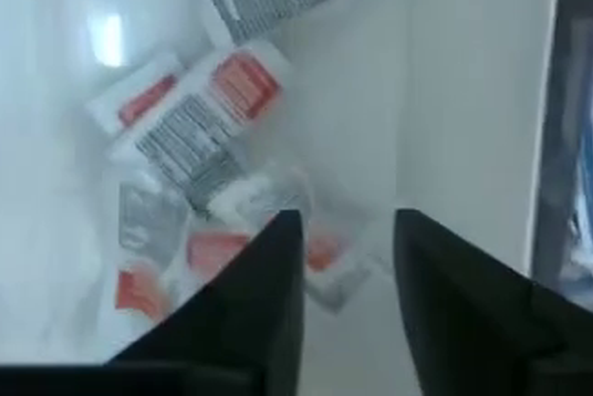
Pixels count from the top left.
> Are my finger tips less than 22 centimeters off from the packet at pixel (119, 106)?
Yes
